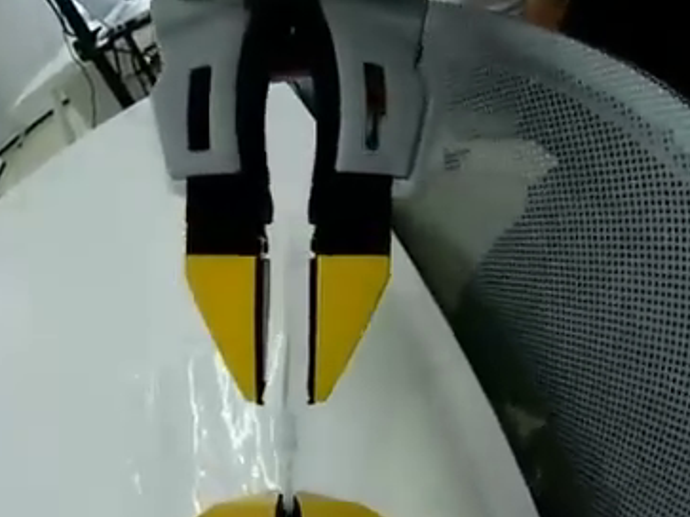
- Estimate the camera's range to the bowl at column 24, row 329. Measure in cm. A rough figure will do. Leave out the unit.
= not in this picture
- Is the distance from the camera to the spot at pixel column 229, row 440 smaller than the distance from the camera to the white table at column 44, row 419? (yes/no)
= yes
- is the spot at pixel column 4, row 88 behind the spot at pixel column 559, row 255 depth-wise
(yes/no)
= yes
